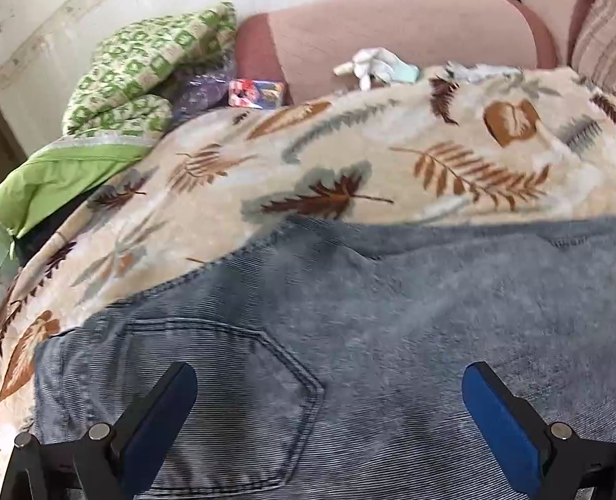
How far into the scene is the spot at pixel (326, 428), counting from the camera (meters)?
0.146 meters
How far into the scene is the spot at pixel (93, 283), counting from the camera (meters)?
0.331 meters
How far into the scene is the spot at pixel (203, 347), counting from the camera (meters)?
0.178 meters
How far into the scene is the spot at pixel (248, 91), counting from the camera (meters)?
0.587 meters
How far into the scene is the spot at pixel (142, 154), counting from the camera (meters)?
0.524 meters
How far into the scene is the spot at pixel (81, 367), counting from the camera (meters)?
0.174 meters
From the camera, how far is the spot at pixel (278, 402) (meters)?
0.162 meters
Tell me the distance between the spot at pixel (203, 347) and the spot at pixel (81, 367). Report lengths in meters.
0.107 meters
